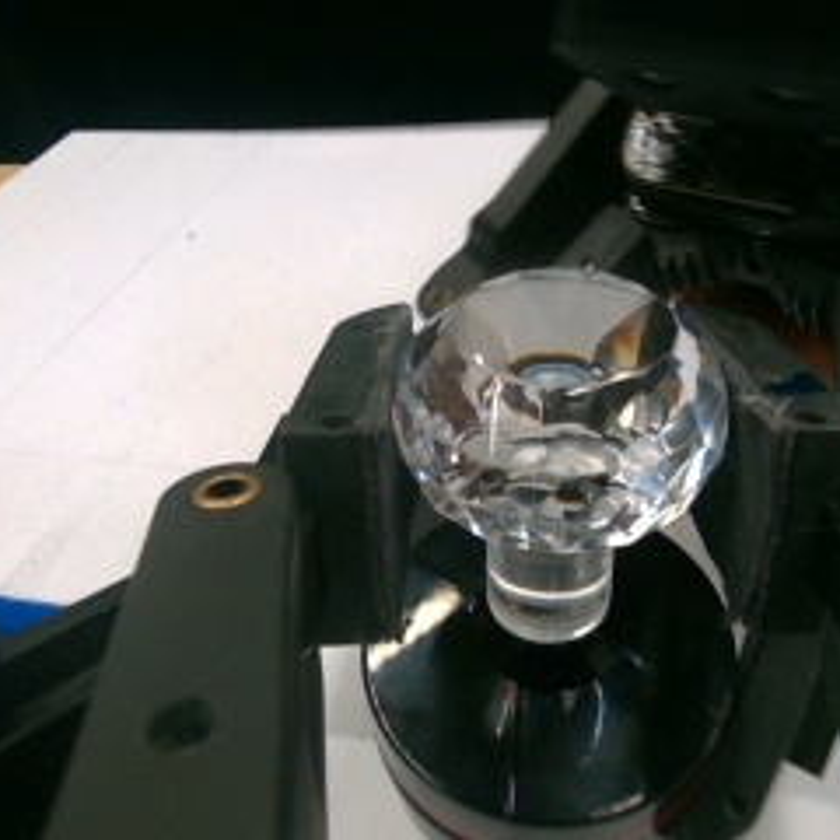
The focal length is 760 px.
**To grasp the faceted crystal knob seen at (558, 418), what opening width is needed?
(a) 2.5 inches
(b) 1.3 inches**
(b) 1.3 inches

**How far back from the lens is the faceted crystal knob seen at (558, 418)?
(a) 3.1 inches
(b) 6.3 inches**
(a) 3.1 inches

